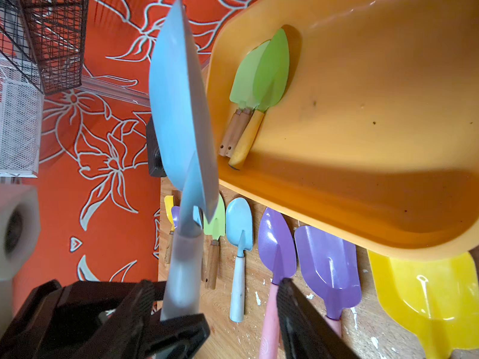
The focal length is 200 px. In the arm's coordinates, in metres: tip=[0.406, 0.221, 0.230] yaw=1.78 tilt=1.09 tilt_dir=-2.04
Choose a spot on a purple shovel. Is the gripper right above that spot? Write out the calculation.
Purple shovel: at (328, 258)
Going straight down, the gripper lands at: (382, 243)
Error right in the image ~ -0.052 m
Error up in the image ~ -0.024 m
Image right, in the arm's axes = (cos(yaw), sin(yaw)) = (cos(1.78), sin(1.78)) = (-0.208, 0.978)
Image up, in the arm's axes = (-sin(yaw), cos(yaw)) = (-0.978, -0.208)
Move = error right * image right + error up * image up = -0.052 * (-0.208, 0.978) + (-0.024) * (-0.978, -0.208) = (0.034, -0.046) m
New position = tip + move = (0.406, 0.221) + (0.034, -0.046) = (0.440, 0.175) m
Distance to move = sqrt(0.034**2 + (-0.046)**2) = 0.057 m
Lined up (within 0.02 m)? 0.057 >= 0.02, so no
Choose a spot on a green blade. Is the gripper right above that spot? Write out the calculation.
Green blade: at (270, 79)
Going straight down, the gripper lands at: (382, 243)
Error right in the image ~ -0.122 m
Error up in the image ~ 0.225 m
Image right, in the arm's axes = (cos(yaw), sin(yaw)) = (cos(1.78), sin(1.78)) = (-0.208, 0.978)
Image up, in the arm's axes = (-sin(yaw), cos(yaw)) = (-0.978, -0.208)
Move = error right * image right + error up * image up = -0.122 * (-0.208, 0.978) + 0.225 * (-0.978, -0.208) = (-0.195, -0.166) m
New position = tip + move = (0.406, 0.221) + (-0.195, -0.166) = (0.211, 0.055) m
Distance to move = sqrt((-0.195)**2 + (-0.166)**2) = 0.256 m
Lined up (within 0.02 m)? 0.256 >= 0.02, so no
